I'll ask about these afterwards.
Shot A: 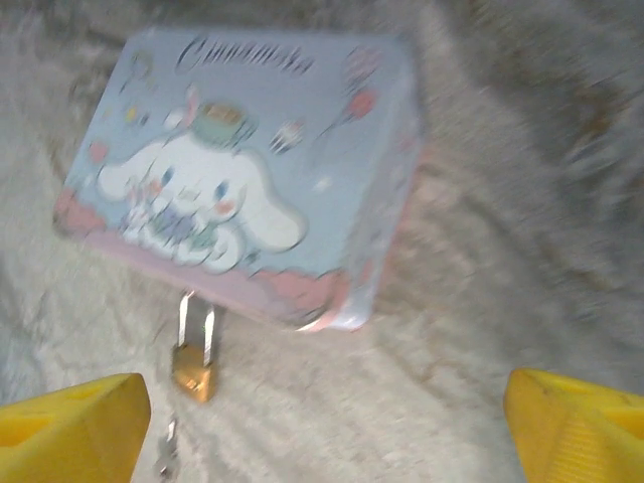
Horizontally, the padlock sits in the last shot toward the left.
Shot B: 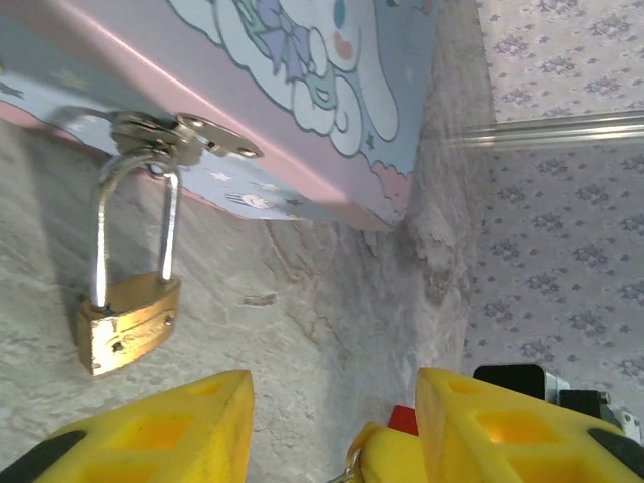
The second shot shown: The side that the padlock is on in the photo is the left.
